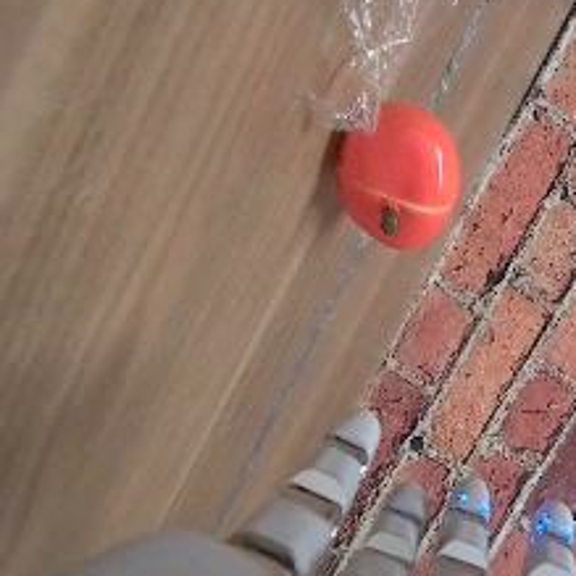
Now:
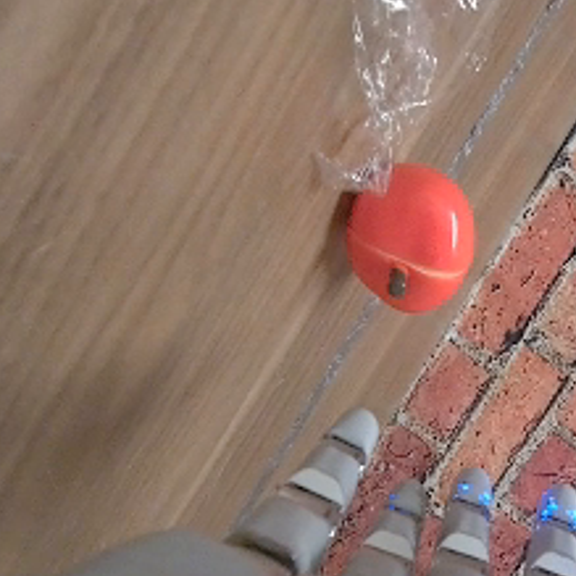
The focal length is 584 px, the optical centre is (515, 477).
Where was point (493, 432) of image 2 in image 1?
[481, 373]
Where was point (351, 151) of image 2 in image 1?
[339, 90]
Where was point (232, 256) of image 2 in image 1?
[237, 198]
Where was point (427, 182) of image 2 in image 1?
[412, 119]
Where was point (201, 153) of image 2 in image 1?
[209, 99]
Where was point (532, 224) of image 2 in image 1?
[509, 161]
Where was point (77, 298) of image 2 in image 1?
[111, 241]
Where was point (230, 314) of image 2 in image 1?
[236, 256]
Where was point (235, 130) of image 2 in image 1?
[238, 74]
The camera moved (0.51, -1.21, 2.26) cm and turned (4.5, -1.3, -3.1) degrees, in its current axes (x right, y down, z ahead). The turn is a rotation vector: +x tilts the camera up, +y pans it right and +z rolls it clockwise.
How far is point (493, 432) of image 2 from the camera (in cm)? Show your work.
In image 1: (481, 373)
Lens distortion: small, but non-square pixels can throw off triangulation
Depth ≈ 62.9 cm
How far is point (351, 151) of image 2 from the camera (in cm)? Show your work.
In image 1: (339, 90)
Lens distortion: small, but non-square pixels can throw off triangulation
Depth ≈ 23.2 cm
